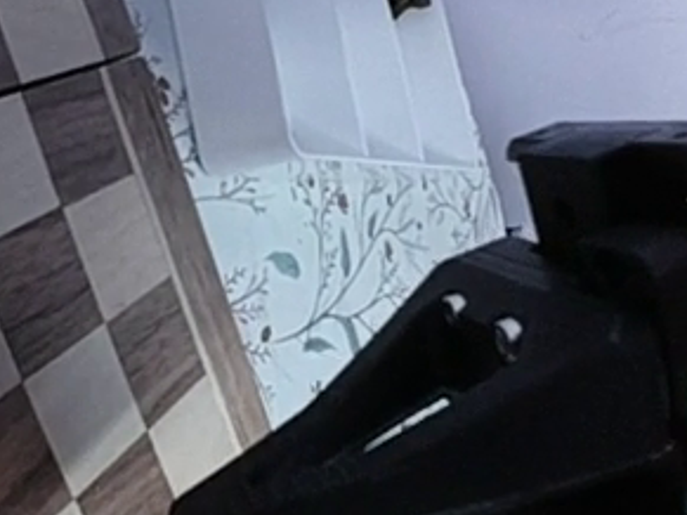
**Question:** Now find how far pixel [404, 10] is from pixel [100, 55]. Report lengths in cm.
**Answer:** Around 33.8 cm, point to point.

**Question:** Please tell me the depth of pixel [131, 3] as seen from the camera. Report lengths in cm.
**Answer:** Maybe 25.8 cm.

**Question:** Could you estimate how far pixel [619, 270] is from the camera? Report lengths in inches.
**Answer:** Estimated at 4.7 in.

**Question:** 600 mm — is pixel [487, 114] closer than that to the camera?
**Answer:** No

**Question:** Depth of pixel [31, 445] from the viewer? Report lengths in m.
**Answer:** The camera is 0.157 m from pixel [31, 445].

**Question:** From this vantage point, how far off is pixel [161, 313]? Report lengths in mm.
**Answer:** The depth is 205 mm.

